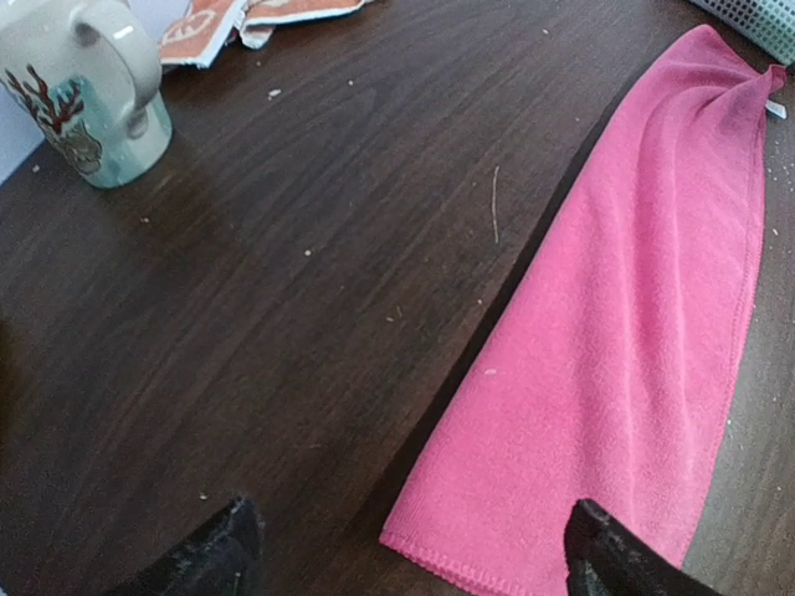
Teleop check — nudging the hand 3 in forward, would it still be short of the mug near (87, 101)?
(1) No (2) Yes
2
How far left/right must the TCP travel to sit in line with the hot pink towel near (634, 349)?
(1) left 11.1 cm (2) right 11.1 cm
2
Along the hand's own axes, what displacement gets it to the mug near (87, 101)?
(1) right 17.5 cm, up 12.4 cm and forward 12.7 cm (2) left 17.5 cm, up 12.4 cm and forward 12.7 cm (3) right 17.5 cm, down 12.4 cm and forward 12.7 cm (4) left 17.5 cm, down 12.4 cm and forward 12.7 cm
2
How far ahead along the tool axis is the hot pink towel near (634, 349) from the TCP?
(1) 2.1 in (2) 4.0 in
2
